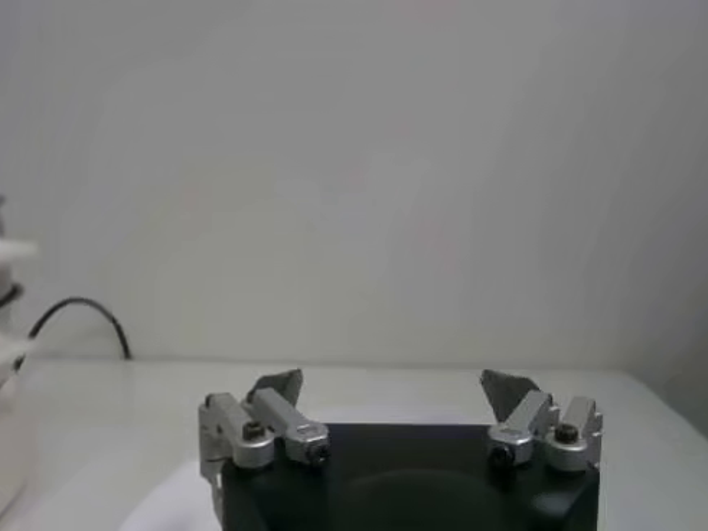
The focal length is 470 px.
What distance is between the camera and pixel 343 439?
0.158m

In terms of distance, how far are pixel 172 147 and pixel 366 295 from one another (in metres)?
0.294

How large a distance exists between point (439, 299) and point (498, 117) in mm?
216

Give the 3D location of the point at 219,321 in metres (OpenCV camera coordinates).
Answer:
(-0.170, 0.070, 0.604)

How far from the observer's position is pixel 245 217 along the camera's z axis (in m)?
0.576

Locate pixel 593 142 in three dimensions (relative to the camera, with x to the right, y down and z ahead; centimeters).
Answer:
(26.2, -13.5, 50.5)

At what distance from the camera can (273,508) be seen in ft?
0.402

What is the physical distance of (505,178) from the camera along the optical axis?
0.525 metres

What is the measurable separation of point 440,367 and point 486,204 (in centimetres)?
20.4

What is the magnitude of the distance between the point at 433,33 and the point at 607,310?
0.370 m

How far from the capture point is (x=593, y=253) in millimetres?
526

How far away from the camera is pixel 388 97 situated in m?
0.528

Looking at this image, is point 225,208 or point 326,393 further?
point 225,208

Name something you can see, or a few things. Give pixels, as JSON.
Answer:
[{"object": "black cable", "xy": [78, 300]}]

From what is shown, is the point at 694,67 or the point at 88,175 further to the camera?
the point at 88,175

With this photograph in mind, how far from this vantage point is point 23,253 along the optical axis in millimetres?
290

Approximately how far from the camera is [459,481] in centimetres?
13.4

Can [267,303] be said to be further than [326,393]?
Yes
